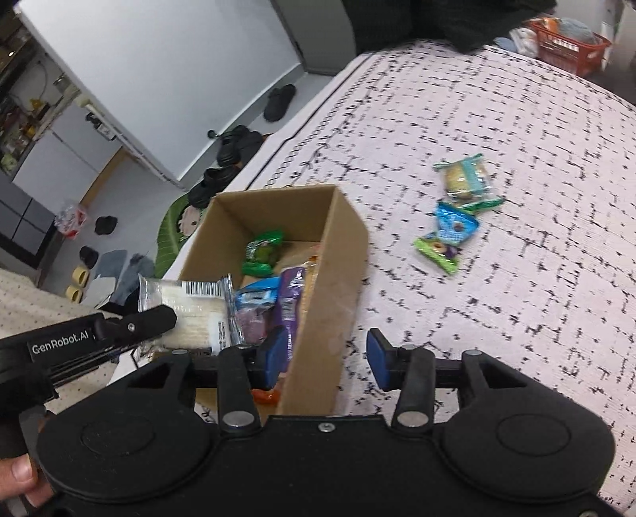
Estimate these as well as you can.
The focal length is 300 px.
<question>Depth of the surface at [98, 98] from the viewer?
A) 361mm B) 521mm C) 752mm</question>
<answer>C</answer>
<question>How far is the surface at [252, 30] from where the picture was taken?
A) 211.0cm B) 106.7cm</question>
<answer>B</answer>
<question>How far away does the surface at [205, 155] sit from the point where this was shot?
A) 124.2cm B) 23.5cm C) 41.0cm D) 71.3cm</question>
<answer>A</answer>
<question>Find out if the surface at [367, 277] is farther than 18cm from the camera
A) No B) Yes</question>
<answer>B</answer>
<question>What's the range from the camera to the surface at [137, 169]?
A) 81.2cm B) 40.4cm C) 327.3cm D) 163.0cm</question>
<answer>D</answer>
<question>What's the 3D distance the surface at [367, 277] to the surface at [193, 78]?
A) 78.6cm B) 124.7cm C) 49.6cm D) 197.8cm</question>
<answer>B</answer>
